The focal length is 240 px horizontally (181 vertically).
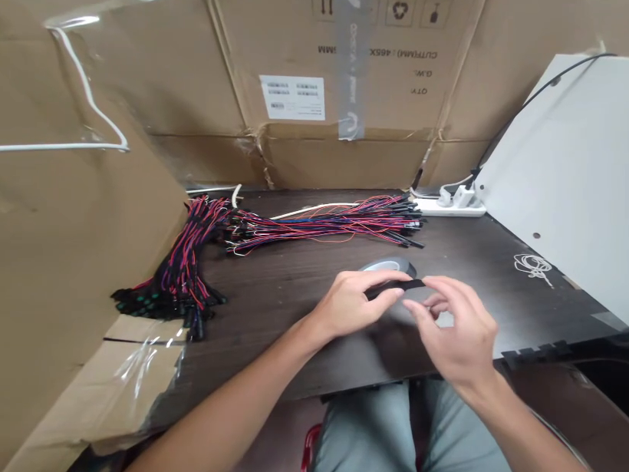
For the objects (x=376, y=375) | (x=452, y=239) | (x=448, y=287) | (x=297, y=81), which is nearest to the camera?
(x=448, y=287)

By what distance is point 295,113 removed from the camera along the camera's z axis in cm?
43.4

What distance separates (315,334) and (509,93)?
0.61 metres

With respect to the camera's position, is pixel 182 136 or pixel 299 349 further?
pixel 182 136

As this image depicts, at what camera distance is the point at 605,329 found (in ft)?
0.93

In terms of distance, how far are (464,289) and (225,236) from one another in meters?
0.40

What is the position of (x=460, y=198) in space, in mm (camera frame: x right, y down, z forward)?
(313, -107, 470)

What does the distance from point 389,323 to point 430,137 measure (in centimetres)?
45.9

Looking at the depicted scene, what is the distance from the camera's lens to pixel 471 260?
402 millimetres

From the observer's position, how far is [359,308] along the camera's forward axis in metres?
0.25

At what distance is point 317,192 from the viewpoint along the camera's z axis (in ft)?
2.05

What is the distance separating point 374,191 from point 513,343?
0.49 m

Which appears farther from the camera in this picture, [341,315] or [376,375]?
[376,375]

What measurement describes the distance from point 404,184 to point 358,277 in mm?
446

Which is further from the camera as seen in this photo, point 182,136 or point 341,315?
point 182,136

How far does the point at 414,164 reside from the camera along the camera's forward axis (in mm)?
522

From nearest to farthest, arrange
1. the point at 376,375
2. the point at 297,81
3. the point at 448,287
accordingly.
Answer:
the point at 448,287, the point at 376,375, the point at 297,81

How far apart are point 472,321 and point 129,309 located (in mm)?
402

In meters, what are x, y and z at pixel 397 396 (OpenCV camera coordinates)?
(0.138, 0.353, 0.392)

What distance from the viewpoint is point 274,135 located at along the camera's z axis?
0.48 m

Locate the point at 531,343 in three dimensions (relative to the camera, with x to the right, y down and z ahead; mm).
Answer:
(288, 191, 283)

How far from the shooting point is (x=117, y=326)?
35.1 centimetres

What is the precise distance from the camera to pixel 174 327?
0.36 metres
